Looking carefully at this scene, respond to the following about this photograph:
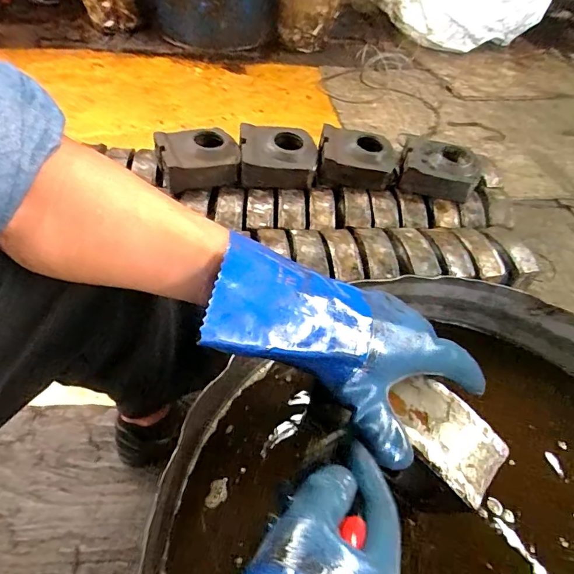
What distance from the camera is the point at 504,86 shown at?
215.7 centimetres

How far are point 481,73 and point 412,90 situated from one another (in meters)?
0.438

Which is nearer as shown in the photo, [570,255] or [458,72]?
[570,255]

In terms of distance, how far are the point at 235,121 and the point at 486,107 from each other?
3.691 ft

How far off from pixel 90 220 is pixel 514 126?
7.060ft

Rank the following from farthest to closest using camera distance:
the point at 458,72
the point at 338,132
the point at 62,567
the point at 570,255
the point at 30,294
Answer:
the point at 458,72 > the point at 570,255 > the point at 338,132 > the point at 62,567 > the point at 30,294

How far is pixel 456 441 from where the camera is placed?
0.330 metres

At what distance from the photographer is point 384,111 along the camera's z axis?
6.212 ft

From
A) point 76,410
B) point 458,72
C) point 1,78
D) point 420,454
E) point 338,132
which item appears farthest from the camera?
point 458,72

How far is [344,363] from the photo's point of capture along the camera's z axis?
0.996ft

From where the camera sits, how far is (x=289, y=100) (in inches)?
73.26

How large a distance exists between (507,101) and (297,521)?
7.759ft

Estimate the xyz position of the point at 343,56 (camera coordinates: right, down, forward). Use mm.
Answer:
(305, -1233, 2287)

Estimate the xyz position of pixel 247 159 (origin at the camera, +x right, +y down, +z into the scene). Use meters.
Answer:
(-0.095, -0.309, 1.035)

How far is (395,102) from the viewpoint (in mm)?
1969

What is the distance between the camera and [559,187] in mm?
1462

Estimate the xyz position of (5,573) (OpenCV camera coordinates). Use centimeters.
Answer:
(-42.1, 42.8, 63.8)

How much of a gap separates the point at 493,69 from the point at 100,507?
2.504m

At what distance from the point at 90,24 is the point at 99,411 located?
88.99 inches

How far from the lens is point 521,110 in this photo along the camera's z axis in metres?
2.053

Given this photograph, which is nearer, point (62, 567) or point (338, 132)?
point (62, 567)

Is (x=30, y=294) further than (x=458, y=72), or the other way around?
(x=458, y=72)

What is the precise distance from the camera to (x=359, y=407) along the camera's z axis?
1.024 feet
